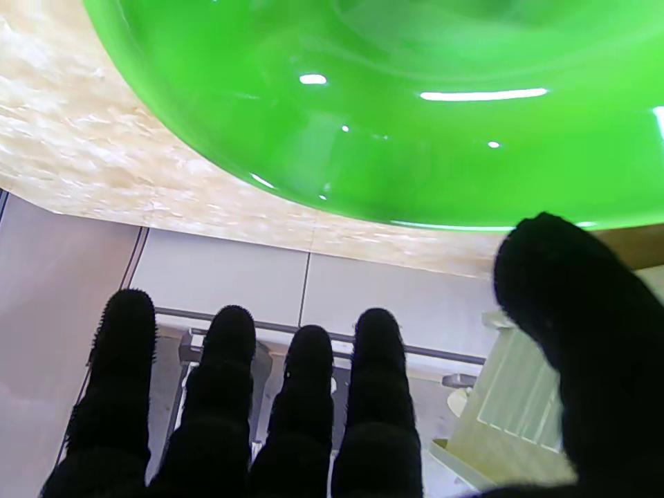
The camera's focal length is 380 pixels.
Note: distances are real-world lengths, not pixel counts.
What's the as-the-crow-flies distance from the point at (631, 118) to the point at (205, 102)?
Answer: around 13.6 centimeters
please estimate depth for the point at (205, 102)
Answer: around 11.6 centimeters
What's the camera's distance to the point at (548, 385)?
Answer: around 30.2 centimeters
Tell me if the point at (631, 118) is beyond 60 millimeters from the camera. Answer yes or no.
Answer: yes
